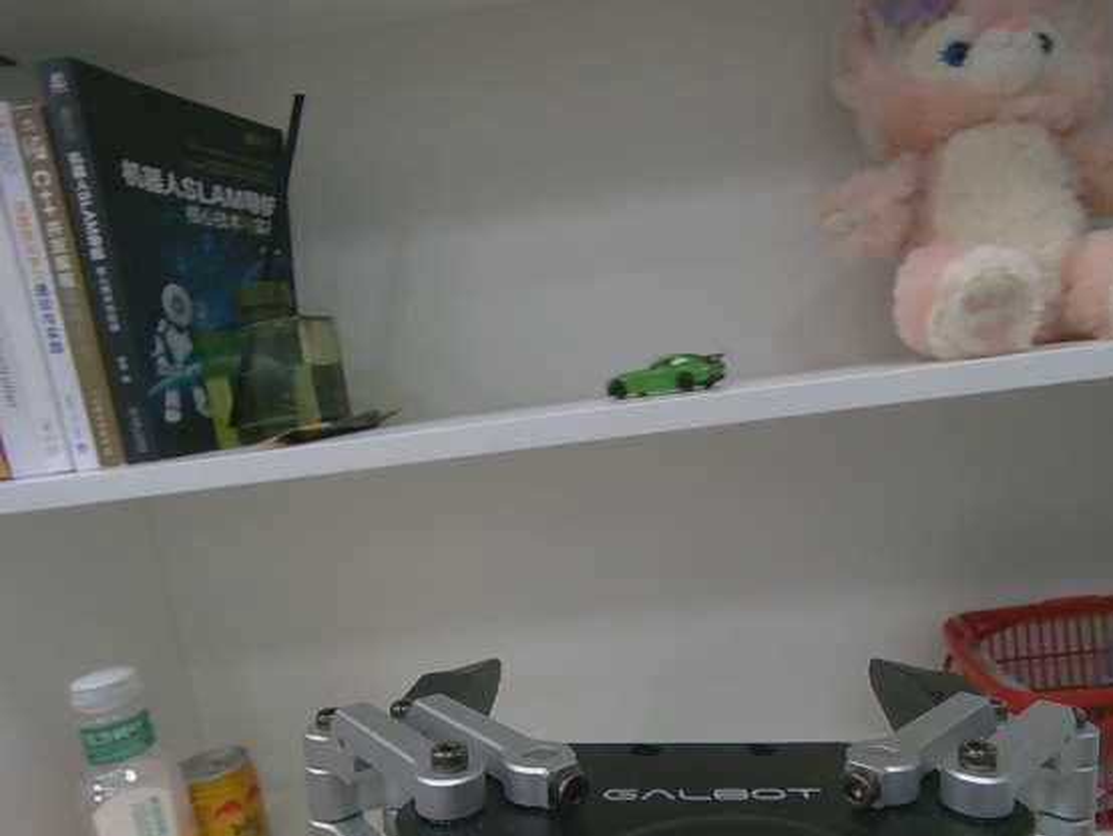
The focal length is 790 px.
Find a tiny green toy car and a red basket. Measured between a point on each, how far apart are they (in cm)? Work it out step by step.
Tiny green toy car: pixel (676, 372), depth ≈ 51.0 cm
Red basket: pixel (1065, 652), depth ≈ 68.9 cm
Difference across the image ≈ 41.1 cm
Depth difference = 68.9 − 51.0 = 17.9 cm
Straight-line distance = √(difference across the image² + depth difference²) = √(41.1² + 17.9²) = 44.8 cm
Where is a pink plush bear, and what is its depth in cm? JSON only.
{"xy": [975, 95], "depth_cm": 51.8}
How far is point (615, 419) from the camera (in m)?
0.453
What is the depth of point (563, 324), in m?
0.684
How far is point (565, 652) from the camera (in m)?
0.735
